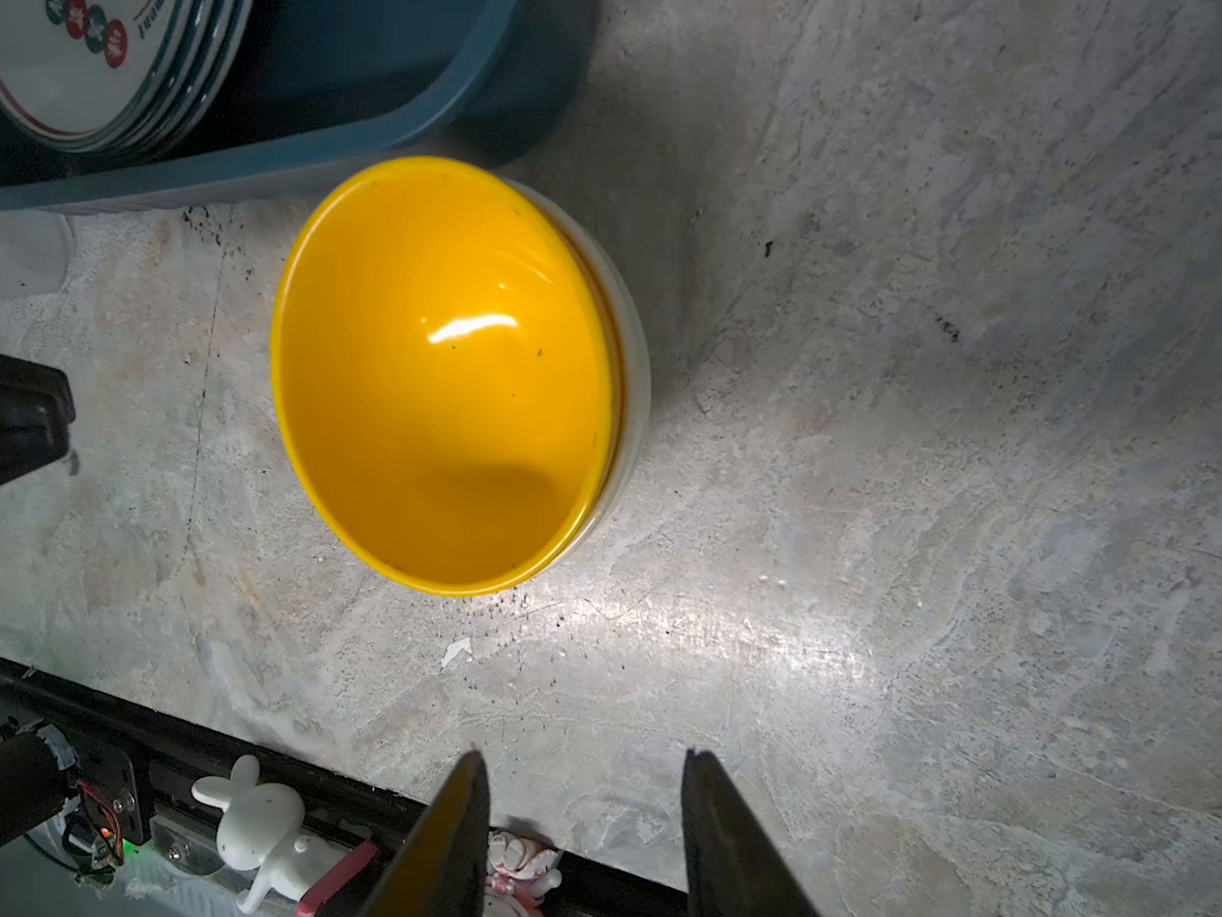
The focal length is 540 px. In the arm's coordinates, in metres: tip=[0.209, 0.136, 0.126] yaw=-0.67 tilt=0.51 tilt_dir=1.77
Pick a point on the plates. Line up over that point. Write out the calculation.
Plates: pixel (75, 65)
Where the gripper would land: (704, 568)
Offset right in the image ≈ -0.289 m
Offset up in the image ≈ 0.204 m
Image right, in the arm's axes = (cos(yaw), sin(yaw)) = (cos(-0.67), sin(-0.67)) = (0.784, -0.621)
Image up, in the arm's axes = (-sin(yaw), cos(yaw)) = (0.621, 0.784)
Move = offset right × image right + offset up × image up = -0.289 × (0.784, -0.621) + 0.204 × (0.621, 0.784) = (-0.100, 0.339) m
Goal = tip + move = (0.209, 0.136) + (-0.100, 0.339) = (0.109, 0.475) m
Length of the move = √((-0.100)² + 0.339²) = 0.353 m
Lined up before the move (within 0.02 m)? 0.353 ≥ 0.02, so no
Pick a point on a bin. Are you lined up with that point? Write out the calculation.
Bin: pixel (167, 177)
Where the gripper would land: (704, 568)
Offset right in the image ≈ -0.166 m
Offset up in the image ≈ 0.129 m
Image right, in the arm's axes = (cos(yaw), sin(yaw)) = (cos(-0.67), sin(-0.67)) = (0.784, -0.621)
Image up, in the arm's axes = (-sin(yaw), cos(yaw)) = (0.621, 0.784)
Move = offset right × image right + offset up × image up = -0.166 × (0.784, -0.621) + 0.129 × (0.621, 0.784) = (-0.050, 0.204) m
Goal = tip + move = (0.209, 0.136) + (-0.050, 0.204) = (0.159, 0.340) m
Length of the move = √((-0.050)² + 0.204²) = 0.210 m
Lined up (within 0.02 m)? 0.210 ≥ 0.02, so no
